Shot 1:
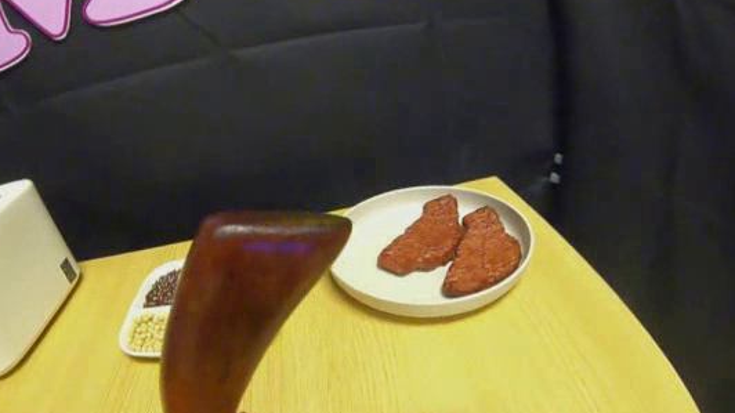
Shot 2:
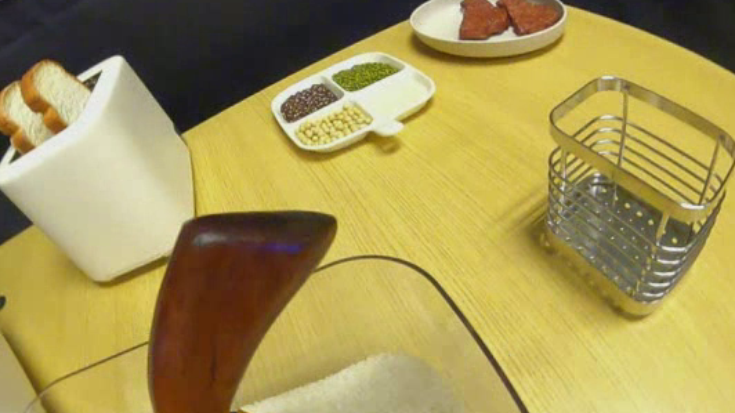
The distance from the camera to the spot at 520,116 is 0.386 m.
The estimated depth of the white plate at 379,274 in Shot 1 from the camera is 0.404 m.
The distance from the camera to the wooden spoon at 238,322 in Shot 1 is 0.076 m.
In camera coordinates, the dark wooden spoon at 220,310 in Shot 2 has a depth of 0.080 m.
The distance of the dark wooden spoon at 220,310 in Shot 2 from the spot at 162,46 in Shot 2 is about 0.605 m.
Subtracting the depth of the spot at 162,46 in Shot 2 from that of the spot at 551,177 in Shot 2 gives -0.296 m.
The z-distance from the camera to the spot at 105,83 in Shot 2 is 0.331 m.
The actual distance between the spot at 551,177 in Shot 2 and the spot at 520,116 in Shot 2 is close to 0.154 m.
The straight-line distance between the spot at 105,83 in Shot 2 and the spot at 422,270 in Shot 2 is 0.318 m.
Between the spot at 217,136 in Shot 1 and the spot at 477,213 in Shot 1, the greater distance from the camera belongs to the spot at 217,136 in Shot 1.
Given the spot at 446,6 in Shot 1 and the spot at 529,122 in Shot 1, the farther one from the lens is the spot at 529,122 in Shot 1.
